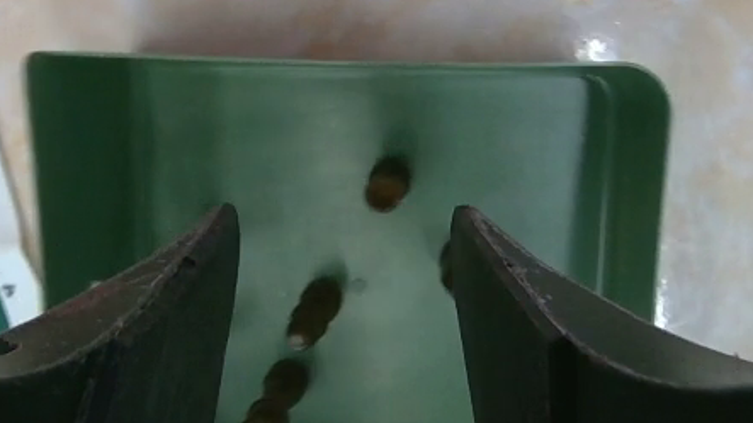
is the robot's gripper to the right of the green tray @ <145, 140>?
Yes

Is it true that advancing the gripper 5in would make its fingertips undershoot the green tray @ <145, 140>?
No

